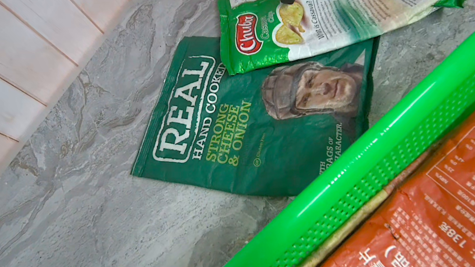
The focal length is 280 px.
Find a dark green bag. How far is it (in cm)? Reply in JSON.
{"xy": [250, 133], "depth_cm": 30.6}
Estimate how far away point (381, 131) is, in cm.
18.5
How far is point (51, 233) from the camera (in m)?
0.322
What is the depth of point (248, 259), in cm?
17.4
